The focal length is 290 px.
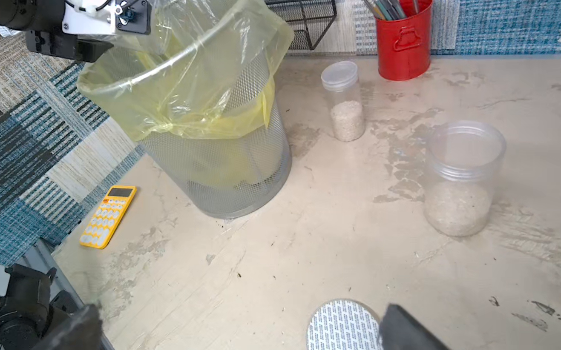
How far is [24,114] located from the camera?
1.799 feet

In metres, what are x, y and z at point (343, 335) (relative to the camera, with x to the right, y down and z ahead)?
(0.069, 0.169, 0.346)

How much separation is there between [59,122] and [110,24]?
0.468 metres

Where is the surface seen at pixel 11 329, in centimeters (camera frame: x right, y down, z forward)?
(-34.0, 18.2, 32.7)

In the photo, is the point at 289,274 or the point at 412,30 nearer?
the point at 289,274

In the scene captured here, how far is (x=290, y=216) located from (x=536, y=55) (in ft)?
1.615

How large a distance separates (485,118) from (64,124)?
2.733 feet

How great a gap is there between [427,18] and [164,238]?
589 millimetres

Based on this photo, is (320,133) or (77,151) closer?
(320,133)

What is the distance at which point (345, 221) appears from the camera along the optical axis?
43.8 centimetres

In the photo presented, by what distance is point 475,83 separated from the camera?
531 mm

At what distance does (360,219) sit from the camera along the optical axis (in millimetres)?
434

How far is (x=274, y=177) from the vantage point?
1.600 ft

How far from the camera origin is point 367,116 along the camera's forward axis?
0.561 meters

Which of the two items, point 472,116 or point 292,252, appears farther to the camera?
point 472,116

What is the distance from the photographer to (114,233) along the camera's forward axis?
0.563 meters

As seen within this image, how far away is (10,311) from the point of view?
325mm
